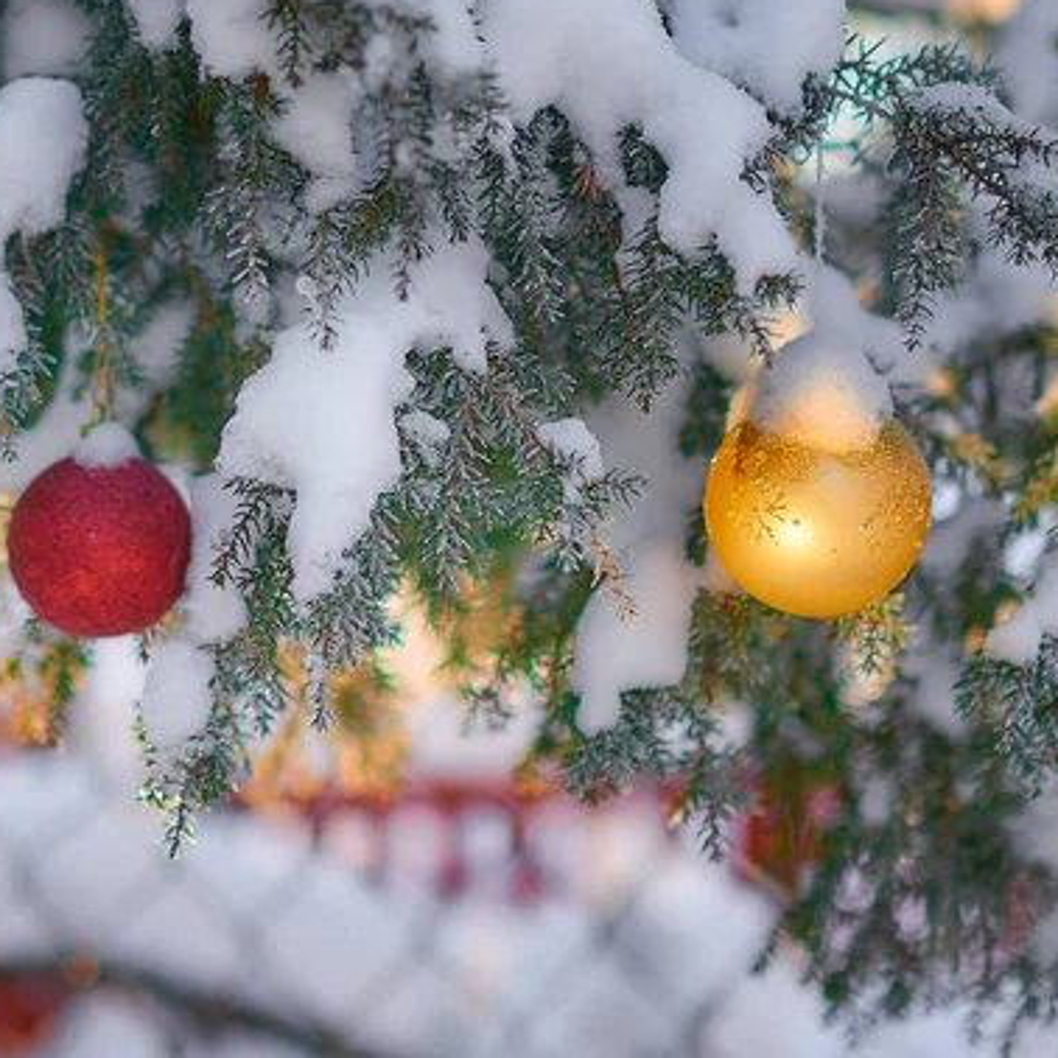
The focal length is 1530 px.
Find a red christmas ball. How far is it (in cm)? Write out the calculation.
Position in the image: (102, 541)
Edge pixels: (90, 636), (121, 432)
Size in the image = sqrt((121 - 90)**2 + (636 - 432)**2) = 206 px
True size ~ 7.0 cm
Depth = focal length * true size / size in the image = 1530 * 7.0 / 206 = 52.0 cm
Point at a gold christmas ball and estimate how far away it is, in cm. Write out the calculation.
Position in the image: (815, 519)
Edge pixels: (703, 513), (930, 522)
Size in the image = sqrt((930 - 703)**2 + (522 - 513)**2) = 227 px
True size ~ 7.4 cm
Depth = focal length * true size / size in the image = 1530 * 7.4 / 227 = 49.9 cm
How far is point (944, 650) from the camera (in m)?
0.70
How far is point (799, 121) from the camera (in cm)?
51.4
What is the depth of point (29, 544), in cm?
52.4
